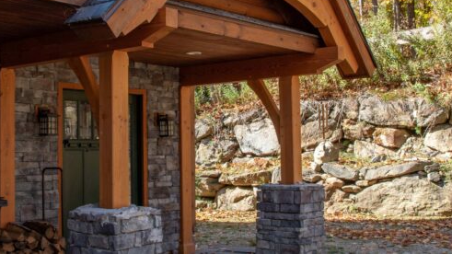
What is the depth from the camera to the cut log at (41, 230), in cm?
771.1
